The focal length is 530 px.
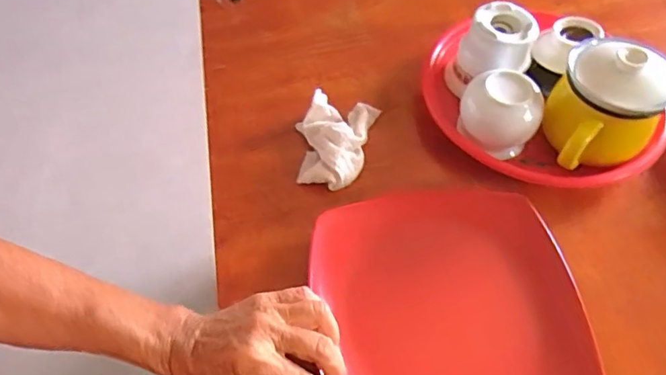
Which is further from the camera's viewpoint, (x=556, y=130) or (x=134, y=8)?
(x=134, y=8)

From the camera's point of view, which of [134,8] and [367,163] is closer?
[367,163]

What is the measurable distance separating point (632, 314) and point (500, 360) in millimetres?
116

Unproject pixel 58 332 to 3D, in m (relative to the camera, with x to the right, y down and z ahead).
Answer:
(-0.183, 0.097, 0.357)

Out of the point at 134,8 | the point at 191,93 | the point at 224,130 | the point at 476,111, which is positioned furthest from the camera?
the point at 134,8

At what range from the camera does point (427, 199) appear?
468 millimetres

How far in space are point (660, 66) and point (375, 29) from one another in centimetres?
30.4

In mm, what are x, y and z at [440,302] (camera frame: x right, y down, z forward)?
(88, 94, 437)

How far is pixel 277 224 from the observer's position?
47.9 centimetres

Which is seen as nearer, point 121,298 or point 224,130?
point 121,298

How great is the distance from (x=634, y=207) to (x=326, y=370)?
315 millimetres

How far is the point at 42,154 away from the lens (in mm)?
1214

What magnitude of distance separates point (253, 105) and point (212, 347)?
28.0 centimetres

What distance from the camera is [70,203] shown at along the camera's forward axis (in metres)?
1.139

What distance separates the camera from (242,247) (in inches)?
18.27

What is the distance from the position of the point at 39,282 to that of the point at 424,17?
49.6 centimetres

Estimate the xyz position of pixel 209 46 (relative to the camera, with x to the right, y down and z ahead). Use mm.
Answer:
(-143, -164, 617)

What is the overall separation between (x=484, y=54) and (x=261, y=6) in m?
0.280

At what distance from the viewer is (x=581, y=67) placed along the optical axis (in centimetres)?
46.9

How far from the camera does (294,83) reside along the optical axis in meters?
0.583

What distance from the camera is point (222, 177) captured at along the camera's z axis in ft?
1.661

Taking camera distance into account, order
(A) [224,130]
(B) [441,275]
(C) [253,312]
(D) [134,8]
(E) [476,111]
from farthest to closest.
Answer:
(D) [134,8], (A) [224,130], (E) [476,111], (B) [441,275], (C) [253,312]

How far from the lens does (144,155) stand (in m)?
1.153
